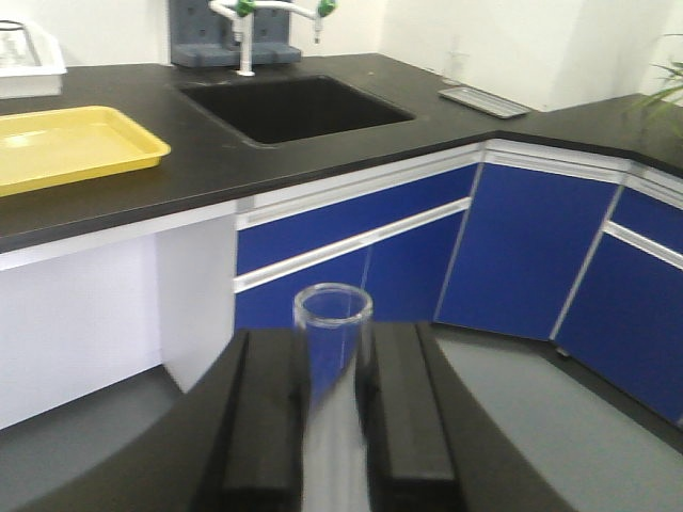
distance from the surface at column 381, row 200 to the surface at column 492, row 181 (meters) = 0.4
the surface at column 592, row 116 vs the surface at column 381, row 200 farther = surface at column 592, row 116
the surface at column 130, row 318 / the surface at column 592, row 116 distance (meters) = 1.4
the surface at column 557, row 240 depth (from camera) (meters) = 1.6
